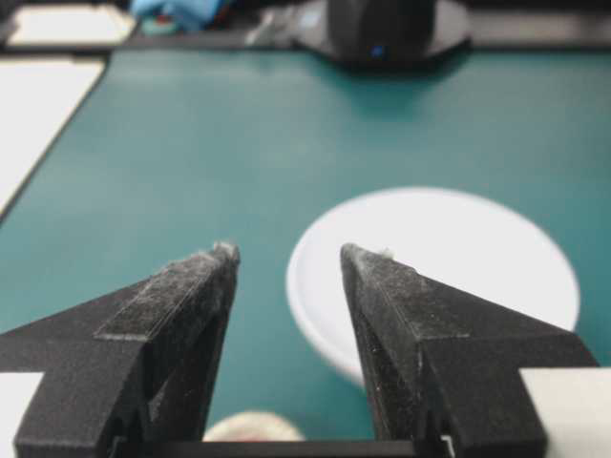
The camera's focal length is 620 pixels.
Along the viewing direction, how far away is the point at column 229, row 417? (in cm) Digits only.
35.2

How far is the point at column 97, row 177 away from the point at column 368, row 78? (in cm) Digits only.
30.3

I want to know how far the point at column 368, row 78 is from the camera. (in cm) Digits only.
66.7

